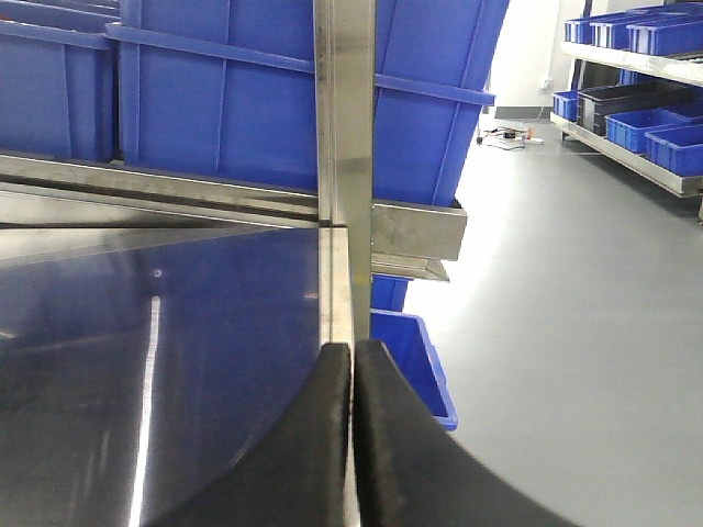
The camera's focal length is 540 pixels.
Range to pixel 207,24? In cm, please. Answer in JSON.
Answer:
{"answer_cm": 64.8}
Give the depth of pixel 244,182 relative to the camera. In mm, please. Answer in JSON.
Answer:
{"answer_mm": 695}
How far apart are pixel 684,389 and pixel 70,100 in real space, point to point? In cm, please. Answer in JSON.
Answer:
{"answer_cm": 170.8}
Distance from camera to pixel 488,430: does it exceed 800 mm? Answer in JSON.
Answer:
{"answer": true}
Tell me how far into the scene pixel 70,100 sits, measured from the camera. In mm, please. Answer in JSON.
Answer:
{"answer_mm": 672}
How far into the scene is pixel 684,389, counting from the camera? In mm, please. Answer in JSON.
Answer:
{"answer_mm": 1591}
